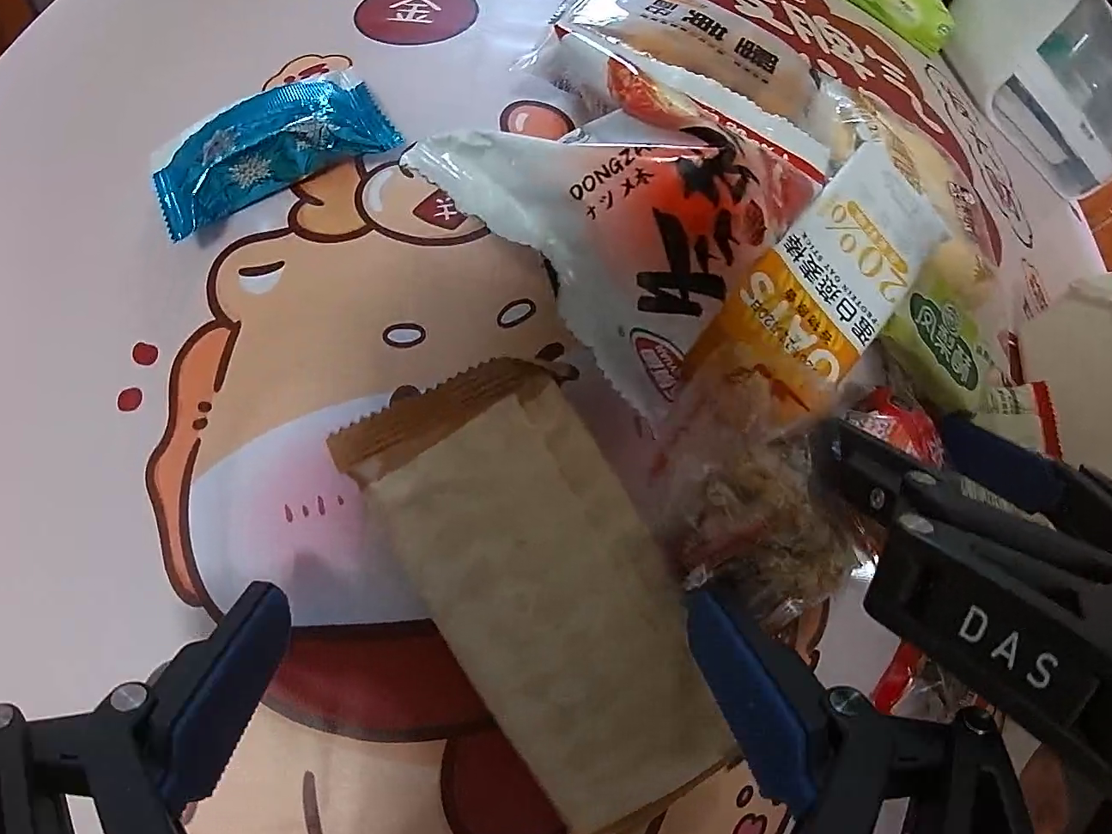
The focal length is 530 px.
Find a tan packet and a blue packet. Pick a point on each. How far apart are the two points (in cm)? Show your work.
Tan packet: at (522, 543), depth ≈ 11.7 cm
Blue packet: at (279, 136), depth ≈ 12.8 cm
Offset in the image plane ≈ 13.3 cm
Depth offset = 12.8 - 11.7 = 1.1 cm
Straight-line distance = √(offset in the image plane² + depth offset²) = √(13.3² + 1.1²) = 13.3 cm
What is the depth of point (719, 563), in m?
0.115
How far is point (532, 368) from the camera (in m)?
0.128
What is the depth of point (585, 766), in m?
0.109
